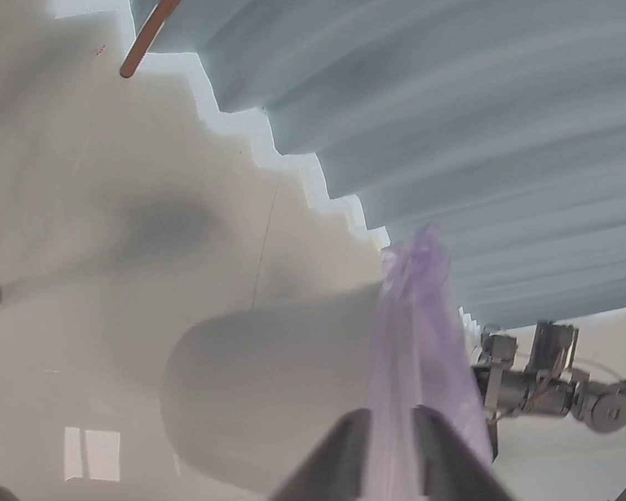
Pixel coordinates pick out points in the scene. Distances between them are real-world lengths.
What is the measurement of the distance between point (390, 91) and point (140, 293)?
0.556 metres

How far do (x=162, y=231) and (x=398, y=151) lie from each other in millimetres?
548

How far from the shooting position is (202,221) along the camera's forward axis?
1.790 ft

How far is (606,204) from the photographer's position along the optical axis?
592 millimetres

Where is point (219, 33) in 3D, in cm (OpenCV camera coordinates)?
(-21.6, -44.2, 51.8)

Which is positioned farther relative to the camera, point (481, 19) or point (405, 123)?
point (405, 123)

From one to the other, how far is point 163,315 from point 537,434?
92.70 inches

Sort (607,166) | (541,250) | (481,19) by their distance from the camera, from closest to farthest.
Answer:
(481,19) < (607,166) < (541,250)

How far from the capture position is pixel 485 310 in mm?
1534

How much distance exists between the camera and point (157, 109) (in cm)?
50.8

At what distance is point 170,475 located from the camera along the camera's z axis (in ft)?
1.190

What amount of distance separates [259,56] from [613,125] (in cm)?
82.5

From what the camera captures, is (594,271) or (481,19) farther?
(594,271)

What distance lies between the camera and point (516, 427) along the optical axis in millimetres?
1496

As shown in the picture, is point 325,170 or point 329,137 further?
point 325,170

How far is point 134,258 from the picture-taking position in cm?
43.7

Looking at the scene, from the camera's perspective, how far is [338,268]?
0.841 metres

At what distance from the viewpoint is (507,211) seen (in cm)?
77.5

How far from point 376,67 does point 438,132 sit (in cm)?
21.8

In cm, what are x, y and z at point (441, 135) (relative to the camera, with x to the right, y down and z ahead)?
(28.9, -27.6, 60.2)

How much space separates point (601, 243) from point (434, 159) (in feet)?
2.758

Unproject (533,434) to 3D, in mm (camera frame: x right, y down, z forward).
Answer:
(1509, 1340, 1396)

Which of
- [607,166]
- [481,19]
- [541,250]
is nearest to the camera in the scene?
[481,19]
